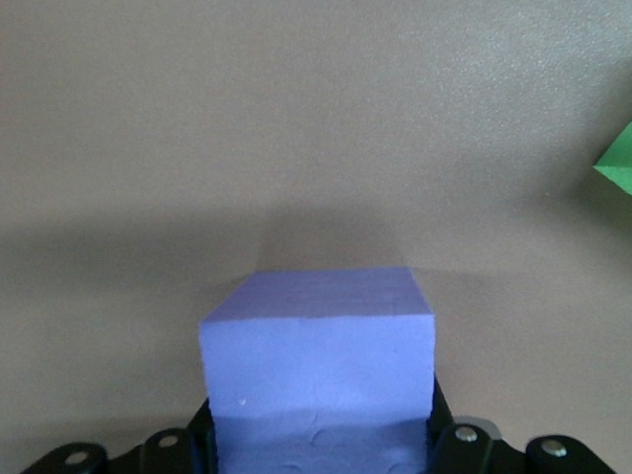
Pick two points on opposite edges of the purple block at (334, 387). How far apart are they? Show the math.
Real size ≈ 5.7 cm
Edges: (208, 387), (432, 387)
Size in pixels = 432 − 208 = 224 px
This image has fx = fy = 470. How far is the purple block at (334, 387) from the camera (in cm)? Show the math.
Distance = focal length × real size / size in pixels = 470 × 5.7 / 224 = 12.0 cm
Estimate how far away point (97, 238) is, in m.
0.18
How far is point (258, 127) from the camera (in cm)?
17.0
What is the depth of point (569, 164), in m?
0.17
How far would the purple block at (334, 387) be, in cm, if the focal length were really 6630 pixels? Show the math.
Distance = focal length × real size / size in pixels = 6630 × 5.7 / 224 = 168.7 cm
